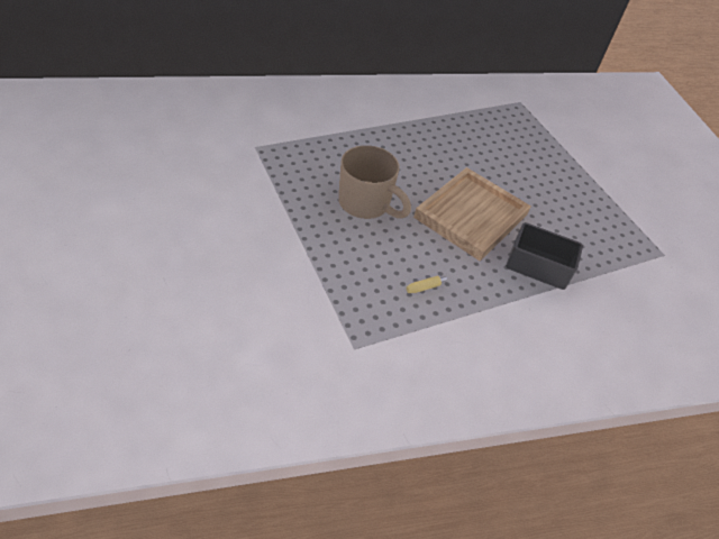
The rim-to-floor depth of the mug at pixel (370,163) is 5.6 cm.
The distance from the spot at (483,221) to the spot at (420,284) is 14.9 cm.
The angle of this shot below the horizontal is 49°.
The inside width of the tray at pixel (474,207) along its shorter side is 8.8 cm.
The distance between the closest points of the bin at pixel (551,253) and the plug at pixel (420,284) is 8.5 cm.
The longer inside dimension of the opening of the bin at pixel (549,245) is 7.1 cm.
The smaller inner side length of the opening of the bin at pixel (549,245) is 4.5 cm.
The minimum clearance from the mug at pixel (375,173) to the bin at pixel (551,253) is 13.2 cm.
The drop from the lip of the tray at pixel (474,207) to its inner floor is 0.9 cm.
